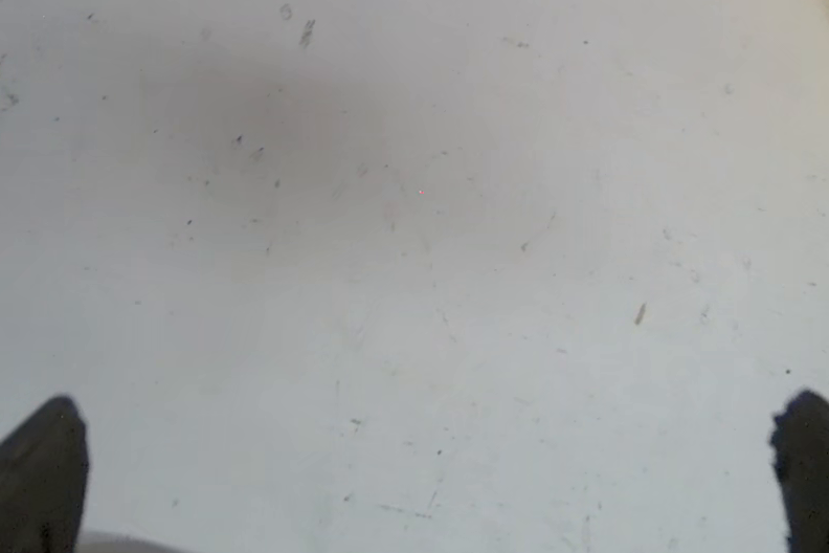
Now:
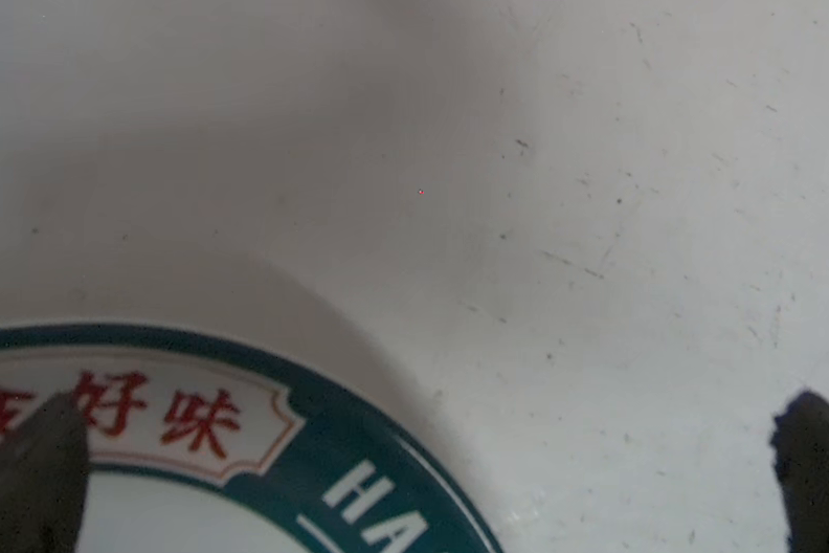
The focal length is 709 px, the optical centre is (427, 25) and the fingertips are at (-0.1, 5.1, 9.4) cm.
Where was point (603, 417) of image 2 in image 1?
out of view
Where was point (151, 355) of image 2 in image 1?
out of view
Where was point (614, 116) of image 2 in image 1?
[429, 385]
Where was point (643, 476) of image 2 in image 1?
out of view
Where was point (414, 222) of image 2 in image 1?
[275, 499]
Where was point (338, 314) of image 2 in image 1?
out of view
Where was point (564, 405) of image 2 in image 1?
out of view
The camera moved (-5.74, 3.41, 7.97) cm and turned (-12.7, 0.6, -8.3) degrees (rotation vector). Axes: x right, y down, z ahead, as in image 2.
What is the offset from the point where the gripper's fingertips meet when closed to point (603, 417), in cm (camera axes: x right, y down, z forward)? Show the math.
Match in image 1: out of view, so can't triangulate
Depth ≈ 15.7 cm
Right of the camera ≈ 3.9 cm
Down from the camera ≈ 8.1 cm
Offset = (right, down, depth) - fingertips = (3.9, 8.1, 15.7) - (-0.1, 5.1, 9.4) = (4.0, 3.0, 6.3) cm
Is that point where the fingertips would close? no
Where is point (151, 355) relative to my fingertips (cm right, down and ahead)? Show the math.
Match in image 1: out of view, so can't triangulate
Depth ≈ 11.9 cm
Right of the camera ≈ -4.7 cm
Down from the camera ≈ 5.2 cm
Offset = (right, down, depth) - fingertips = (-4.7, 5.2, 11.9) - (-0.1, 5.1, 9.4) = (-4.6, 0.1, 2.5) cm
Is that point where the fingertips would close? no
